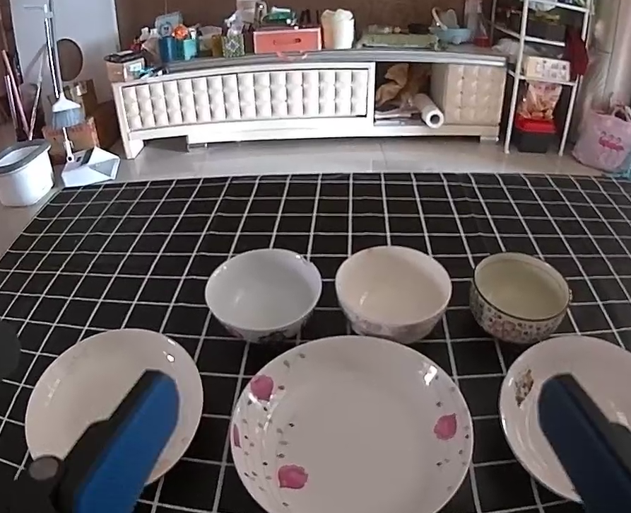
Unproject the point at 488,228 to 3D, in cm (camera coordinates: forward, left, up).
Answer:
(56.6, -23.9, 3.8)

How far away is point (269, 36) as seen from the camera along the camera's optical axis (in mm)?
1558

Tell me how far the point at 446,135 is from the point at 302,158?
68.2cm

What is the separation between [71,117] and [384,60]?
1369 millimetres

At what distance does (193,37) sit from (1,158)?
105.0 centimetres

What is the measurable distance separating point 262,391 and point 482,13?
203.0 centimetres

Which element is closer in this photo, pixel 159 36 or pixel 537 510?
pixel 537 510

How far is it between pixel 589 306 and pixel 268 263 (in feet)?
1.232

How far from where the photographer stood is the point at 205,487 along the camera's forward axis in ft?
0.998

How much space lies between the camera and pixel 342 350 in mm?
377

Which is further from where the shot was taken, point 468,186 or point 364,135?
point 364,135

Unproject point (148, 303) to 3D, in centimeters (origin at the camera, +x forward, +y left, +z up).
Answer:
(48.1, 19.7, -5.5)

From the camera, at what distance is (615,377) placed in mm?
330

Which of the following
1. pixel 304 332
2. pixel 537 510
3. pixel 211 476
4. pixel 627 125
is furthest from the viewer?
pixel 627 125

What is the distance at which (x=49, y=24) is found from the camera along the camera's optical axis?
1.340 m

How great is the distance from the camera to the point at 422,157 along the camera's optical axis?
173.1cm

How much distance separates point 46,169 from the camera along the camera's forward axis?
1614 mm

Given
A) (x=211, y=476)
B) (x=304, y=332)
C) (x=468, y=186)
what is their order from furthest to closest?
(x=468, y=186)
(x=304, y=332)
(x=211, y=476)

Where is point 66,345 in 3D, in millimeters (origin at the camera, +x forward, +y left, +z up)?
(429, 286, -101)

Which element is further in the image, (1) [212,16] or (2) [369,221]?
(1) [212,16]

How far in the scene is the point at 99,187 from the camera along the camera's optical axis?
28.88 inches

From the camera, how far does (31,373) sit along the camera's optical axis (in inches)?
15.51

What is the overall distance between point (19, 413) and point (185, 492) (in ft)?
0.694
